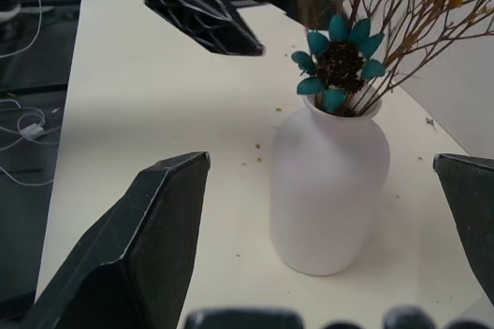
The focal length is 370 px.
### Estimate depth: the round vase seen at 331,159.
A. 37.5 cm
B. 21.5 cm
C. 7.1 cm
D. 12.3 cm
B

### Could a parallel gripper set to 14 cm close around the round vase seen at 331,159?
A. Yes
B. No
A

